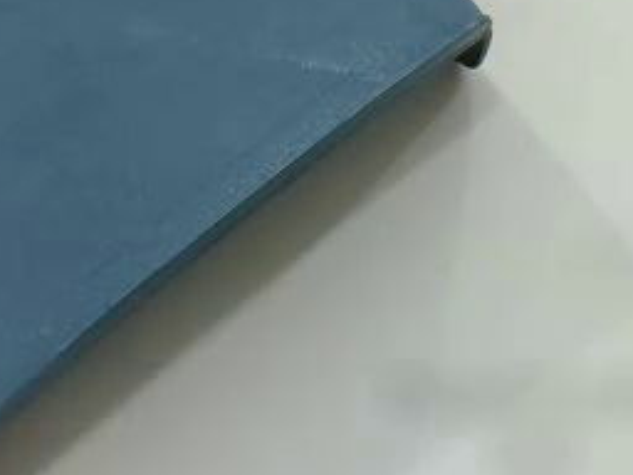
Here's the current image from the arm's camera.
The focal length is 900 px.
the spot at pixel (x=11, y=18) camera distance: 8.4 inches
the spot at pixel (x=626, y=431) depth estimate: 9.0 inches
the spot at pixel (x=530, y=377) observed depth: 9.4 inches
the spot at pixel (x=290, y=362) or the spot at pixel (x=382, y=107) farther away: The spot at pixel (x=290, y=362)
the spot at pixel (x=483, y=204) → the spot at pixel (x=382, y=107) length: 2.4 inches
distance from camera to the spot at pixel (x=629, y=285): 9.3 inches
